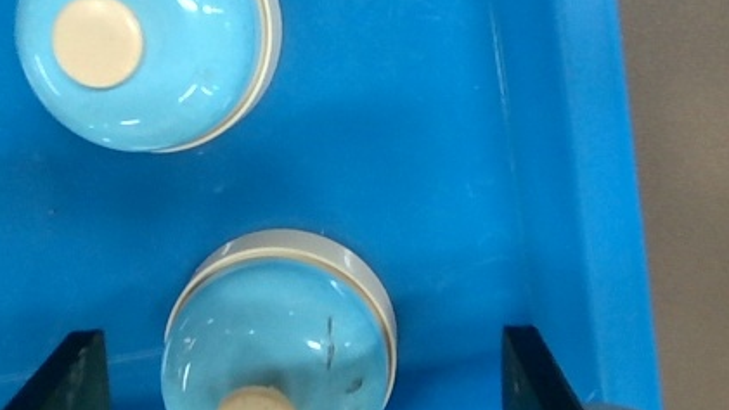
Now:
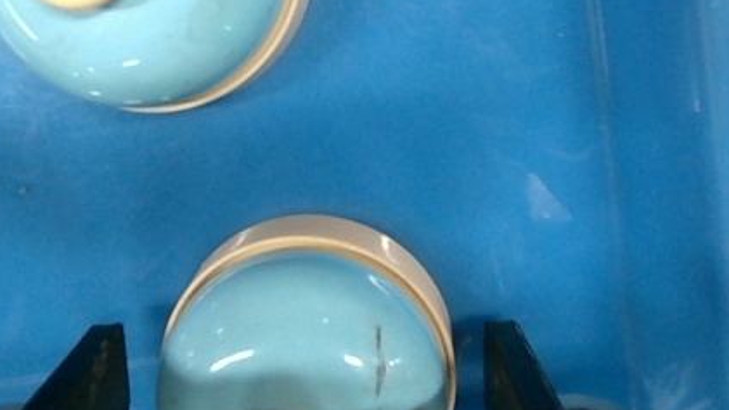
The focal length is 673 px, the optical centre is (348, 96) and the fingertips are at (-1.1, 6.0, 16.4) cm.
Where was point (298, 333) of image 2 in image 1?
[270, 323]
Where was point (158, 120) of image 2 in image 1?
[160, 156]
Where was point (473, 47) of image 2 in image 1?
[406, 74]
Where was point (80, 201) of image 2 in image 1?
[98, 219]
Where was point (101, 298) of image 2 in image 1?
[116, 296]
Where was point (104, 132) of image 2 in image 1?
[118, 164]
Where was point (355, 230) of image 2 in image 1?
[318, 243]
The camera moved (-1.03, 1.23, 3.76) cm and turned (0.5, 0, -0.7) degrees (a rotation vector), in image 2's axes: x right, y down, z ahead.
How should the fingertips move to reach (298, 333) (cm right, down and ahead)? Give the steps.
In image 1: (270, 323)
Lens distortion: small
With the camera's turn undone = (270, 323) rotated by (-0.5, 0, 0.7) degrees = (267, 329)
Shift in x = 267 - 298 = -31 px
Pixels from centre = 267 - 348 = -81 px
Depth = (focal length * move right - pixels from centre * move ahead) / shift = (673 * (-1.03) - (-81) * 3.76) / (-31) = (-693.19 - (-304.56)) / (-31) = -388.63 / (-31) = 12.5 cm
Right of the camera = (x - centre x) * depth / focal length = (298 - 348) * 12.5 / 673 = -0.9 cm
Down from the camera = (y - centre y) * depth / focal length = (333 - 96) * 12.5 / 673 = 4.4 cm
Offset = (right, down, depth) - fingertips = (-0.9, 4.4, 12.5) - (-1.1, 6.0, 16.4) = (0.2, -1.6, -3.9) cm
Between the fingers? no
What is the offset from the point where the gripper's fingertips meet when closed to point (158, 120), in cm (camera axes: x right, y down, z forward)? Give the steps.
In image 1: (160, 156)
Lens distortion: small
With the camera's turn undone = (160, 156) rotated by (-0.5, 0, 0.7) degrees = (159, 160)
Shift in y = 160 - 120 = 40 px
Pixels from centre = 160 - 96 = 64 px
Depth = (focal length * move down - pixels from centre * move ahead) / shift = (673 * 1.23 - 64 * 3.76) / 40 = (827.79 - 240.64) / 40 = 587.15 / 40 = 14.7 cm
Right of the camera = (x - centre x) * depth / focal length = (158 - 348) * 14.7 / 673 = -4.2 cm
Down from the camera = (y - centre y) * depth / focal length = (120 - 96) * 14.7 / 673 = 0.5 cm
Offset = (right, down, depth) - fingertips = (-4.2, 0.5, 14.7) - (-1.1, 6.0, 16.4) = (-3.1, -5.5, -1.7) cm
Between the fingers? no
